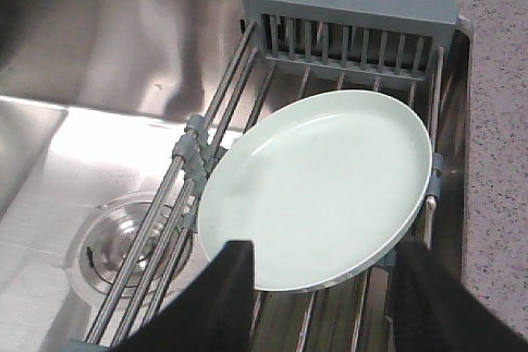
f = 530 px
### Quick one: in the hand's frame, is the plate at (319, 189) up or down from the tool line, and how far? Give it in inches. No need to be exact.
Down 4 in.

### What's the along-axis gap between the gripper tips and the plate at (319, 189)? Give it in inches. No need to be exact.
10 in.

